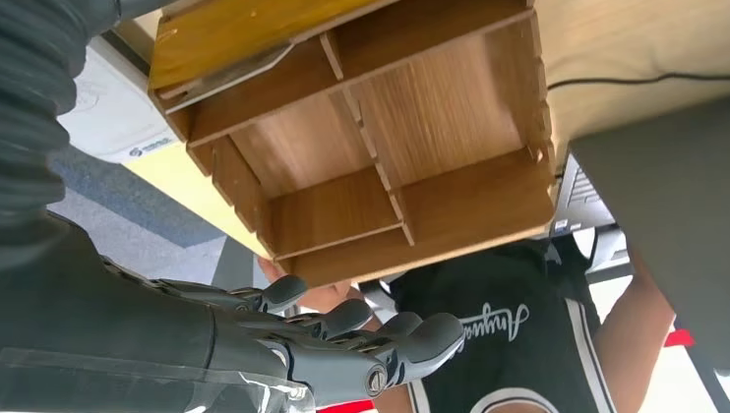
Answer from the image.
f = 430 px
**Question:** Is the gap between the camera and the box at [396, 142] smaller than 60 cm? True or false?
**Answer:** true

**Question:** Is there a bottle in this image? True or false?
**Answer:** false

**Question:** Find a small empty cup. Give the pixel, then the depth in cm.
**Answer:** not in the image

